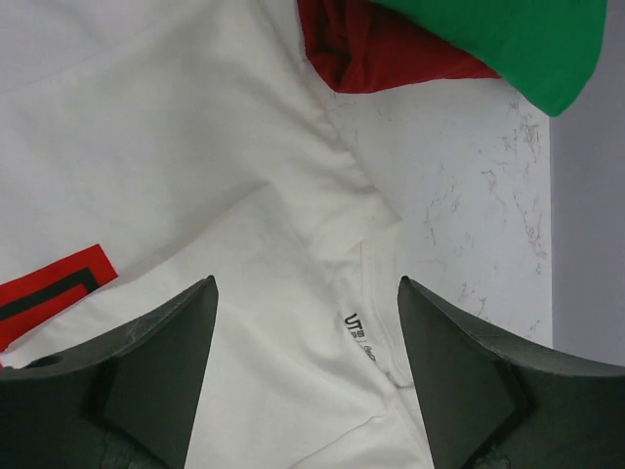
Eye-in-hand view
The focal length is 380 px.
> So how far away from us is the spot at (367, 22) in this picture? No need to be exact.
roughly 192 mm
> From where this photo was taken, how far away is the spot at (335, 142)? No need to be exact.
roughly 242 mm
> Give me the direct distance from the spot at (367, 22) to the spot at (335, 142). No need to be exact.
roughly 71 mm
